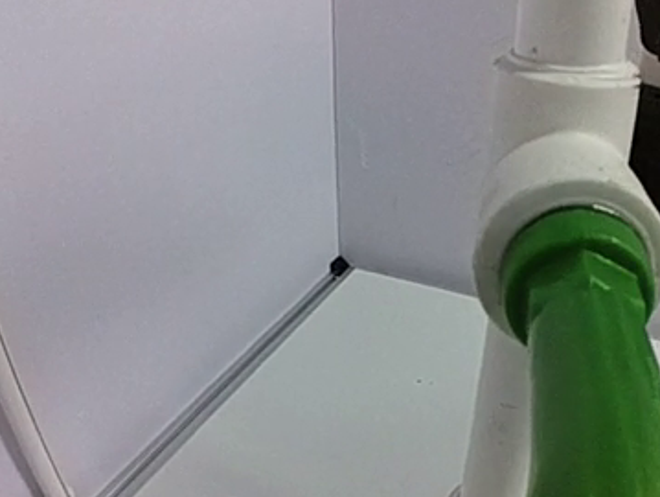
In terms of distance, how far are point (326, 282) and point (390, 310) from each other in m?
0.144

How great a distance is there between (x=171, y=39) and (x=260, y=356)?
1.381 feet

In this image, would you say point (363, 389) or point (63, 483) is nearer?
point (63, 483)

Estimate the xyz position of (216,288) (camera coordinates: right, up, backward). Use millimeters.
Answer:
(-142, -48, -769)

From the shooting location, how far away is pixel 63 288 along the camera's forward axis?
0.554m

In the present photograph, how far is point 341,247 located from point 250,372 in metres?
0.316

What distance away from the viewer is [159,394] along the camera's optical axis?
705mm

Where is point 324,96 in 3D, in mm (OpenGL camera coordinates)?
(-10, 220, -895)

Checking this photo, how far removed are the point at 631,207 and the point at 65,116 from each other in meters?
0.504

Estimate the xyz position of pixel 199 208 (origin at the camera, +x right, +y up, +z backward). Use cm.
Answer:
(-15.0, 4.5, -70.8)

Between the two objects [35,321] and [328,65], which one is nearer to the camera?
[35,321]

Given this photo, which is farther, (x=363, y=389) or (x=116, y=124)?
(x=363, y=389)

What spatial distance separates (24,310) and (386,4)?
1.951 ft

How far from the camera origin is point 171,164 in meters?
0.654

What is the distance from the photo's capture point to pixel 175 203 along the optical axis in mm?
671

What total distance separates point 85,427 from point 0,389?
0.128m

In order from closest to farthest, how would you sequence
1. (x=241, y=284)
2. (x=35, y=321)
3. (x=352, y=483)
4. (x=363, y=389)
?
(x=35, y=321)
(x=352, y=483)
(x=363, y=389)
(x=241, y=284)

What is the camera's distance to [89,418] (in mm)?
607

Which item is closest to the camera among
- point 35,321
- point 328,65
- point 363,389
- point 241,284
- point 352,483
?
point 35,321

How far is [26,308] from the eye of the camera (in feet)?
1.705

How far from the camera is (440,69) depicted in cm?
81.4

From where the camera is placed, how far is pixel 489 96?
79.5 cm

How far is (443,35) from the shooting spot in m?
0.790
